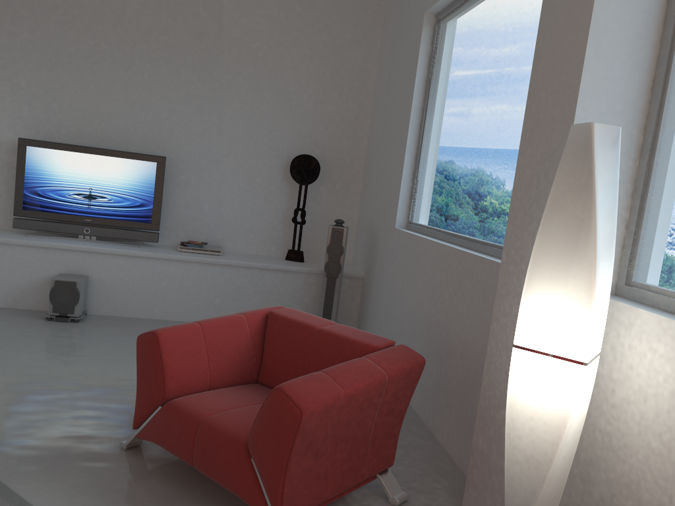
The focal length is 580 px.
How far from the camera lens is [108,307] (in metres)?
5.57

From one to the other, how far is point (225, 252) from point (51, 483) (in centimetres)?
369

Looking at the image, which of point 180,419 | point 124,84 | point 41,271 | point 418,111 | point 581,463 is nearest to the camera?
point 581,463

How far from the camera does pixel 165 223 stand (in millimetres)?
6137

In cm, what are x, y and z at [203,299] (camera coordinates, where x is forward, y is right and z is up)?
(572, -131, -45)

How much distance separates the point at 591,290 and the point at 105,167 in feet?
16.7

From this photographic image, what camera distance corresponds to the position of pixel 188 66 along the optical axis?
19.6 ft

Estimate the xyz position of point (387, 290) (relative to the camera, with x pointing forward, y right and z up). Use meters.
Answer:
(5.08, 0.43, -0.32)

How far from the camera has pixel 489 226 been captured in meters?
3.55

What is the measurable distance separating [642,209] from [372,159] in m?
4.03

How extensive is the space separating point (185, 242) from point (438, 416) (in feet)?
10.9

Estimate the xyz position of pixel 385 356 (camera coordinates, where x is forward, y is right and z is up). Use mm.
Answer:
(2806, 233, -498)

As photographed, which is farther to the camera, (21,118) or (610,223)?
(21,118)

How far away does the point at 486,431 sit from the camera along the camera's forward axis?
8.62 ft

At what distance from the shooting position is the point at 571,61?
7.42 feet

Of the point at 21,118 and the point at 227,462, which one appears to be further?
the point at 21,118

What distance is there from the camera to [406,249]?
4679 mm

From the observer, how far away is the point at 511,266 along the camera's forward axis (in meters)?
2.56

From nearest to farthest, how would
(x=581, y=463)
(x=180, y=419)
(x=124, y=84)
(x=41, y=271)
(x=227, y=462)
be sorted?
1. (x=581, y=463)
2. (x=227, y=462)
3. (x=180, y=419)
4. (x=41, y=271)
5. (x=124, y=84)

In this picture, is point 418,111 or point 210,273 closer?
point 418,111

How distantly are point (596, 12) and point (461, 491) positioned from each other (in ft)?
7.66

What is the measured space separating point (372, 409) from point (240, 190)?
4016 mm

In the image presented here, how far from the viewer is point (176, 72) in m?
5.96
